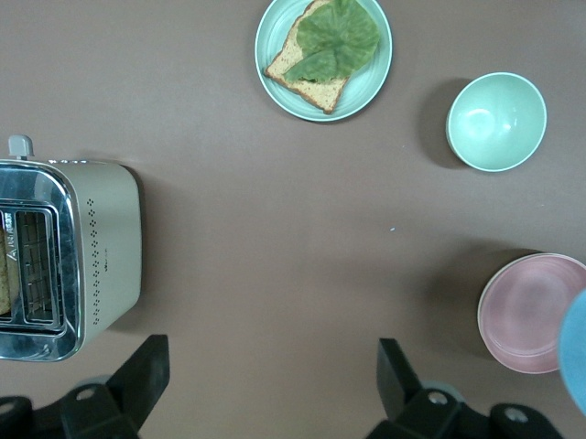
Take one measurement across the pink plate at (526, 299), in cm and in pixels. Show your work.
Real size ≈ 19.1 cm
Edge pixels: (508, 366), (546, 253)
Size in the image = √((546 - 508)² + (366 - 253)²) = 119 px
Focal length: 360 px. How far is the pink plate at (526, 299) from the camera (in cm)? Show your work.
Depth = focal length · real size / size in the image = 360 · 19.1 / 119 = 57.8 cm
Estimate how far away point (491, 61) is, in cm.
52.7
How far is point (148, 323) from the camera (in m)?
0.617
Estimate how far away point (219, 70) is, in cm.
54.4
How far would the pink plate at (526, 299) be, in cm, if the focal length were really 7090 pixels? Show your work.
Depth = focal length · real size / size in the image = 7090 · 19.1 / 119 = 1138.0 cm
